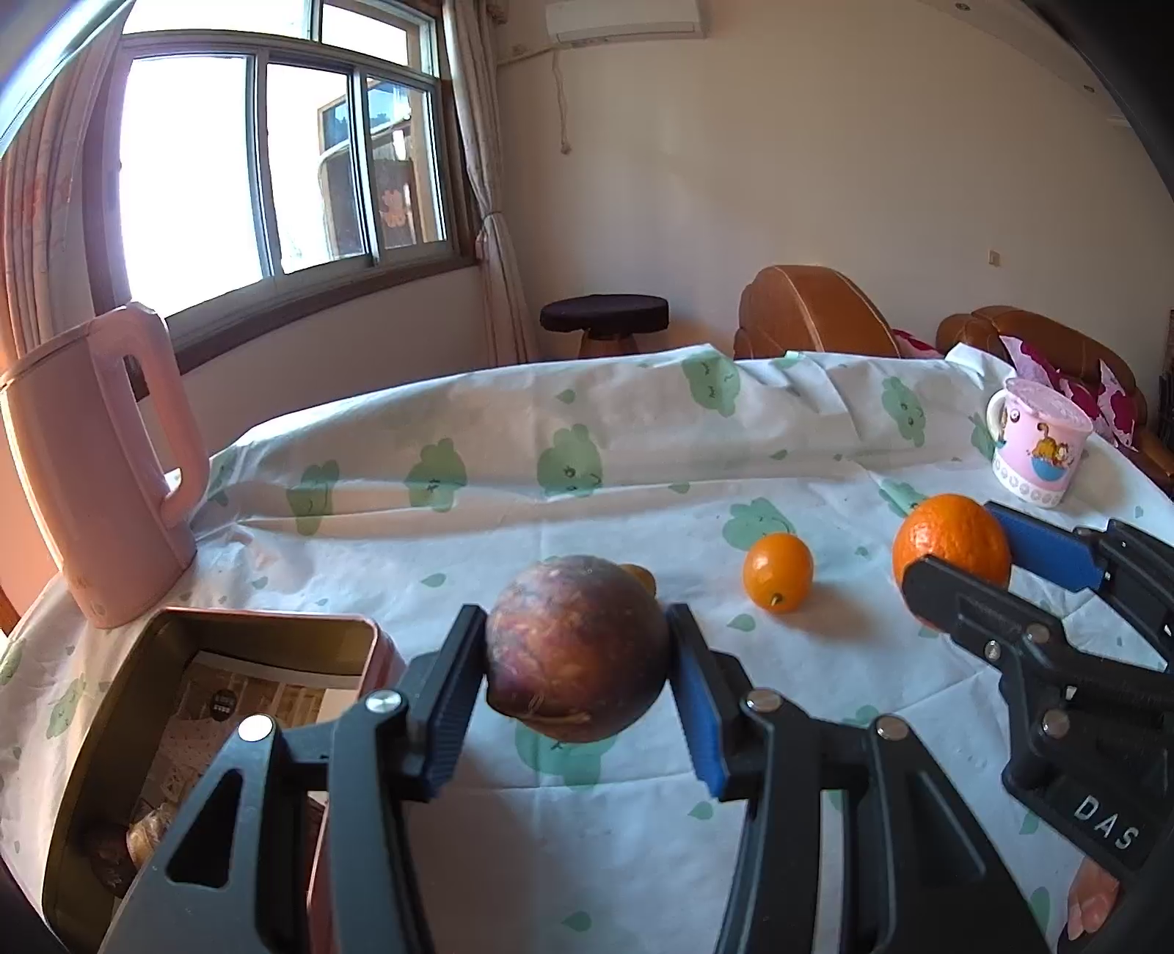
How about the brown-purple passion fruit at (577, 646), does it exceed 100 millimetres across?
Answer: No
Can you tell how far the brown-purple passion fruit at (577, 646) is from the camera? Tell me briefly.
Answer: Depth: 90 millimetres.
